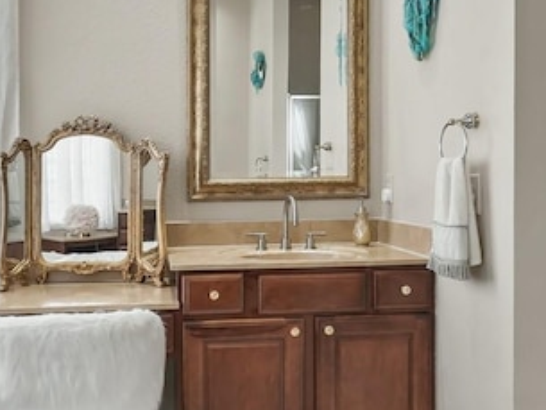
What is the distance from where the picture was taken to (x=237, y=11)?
2.97 metres

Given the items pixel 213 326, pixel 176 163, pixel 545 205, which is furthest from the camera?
pixel 176 163

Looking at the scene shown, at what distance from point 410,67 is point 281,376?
52.3 inches

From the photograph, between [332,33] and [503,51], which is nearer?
[503,51]

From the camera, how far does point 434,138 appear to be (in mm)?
2563

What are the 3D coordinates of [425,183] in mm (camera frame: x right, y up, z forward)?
(585, 86, 2646)

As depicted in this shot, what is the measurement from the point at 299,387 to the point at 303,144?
1085 mm

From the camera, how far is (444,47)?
8.03 feet

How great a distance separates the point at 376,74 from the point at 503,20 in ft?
3.62

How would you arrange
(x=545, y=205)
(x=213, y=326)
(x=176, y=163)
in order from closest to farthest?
(x=545, y=205)
(x=213, y=326)
(x=176, y=163)

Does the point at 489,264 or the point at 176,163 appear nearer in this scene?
the point at 489,264

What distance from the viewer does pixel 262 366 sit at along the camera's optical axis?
250 centimetres

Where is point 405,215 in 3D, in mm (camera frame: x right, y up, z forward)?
(550, -41, 2862)

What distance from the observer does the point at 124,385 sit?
6.97 ft

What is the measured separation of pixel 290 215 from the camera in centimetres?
295

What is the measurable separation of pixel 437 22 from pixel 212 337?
56.0 inches

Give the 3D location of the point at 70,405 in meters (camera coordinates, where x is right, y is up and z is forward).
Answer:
(-0.62, -0.61, 2.08)

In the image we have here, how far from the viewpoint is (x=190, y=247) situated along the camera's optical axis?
9.65ft

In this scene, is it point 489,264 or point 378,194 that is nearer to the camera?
point 489,264

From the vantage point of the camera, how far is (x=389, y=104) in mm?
3046

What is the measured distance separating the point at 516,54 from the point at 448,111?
0.48 m

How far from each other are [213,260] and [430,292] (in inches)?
32.3

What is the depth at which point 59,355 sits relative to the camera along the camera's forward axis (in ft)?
6.73
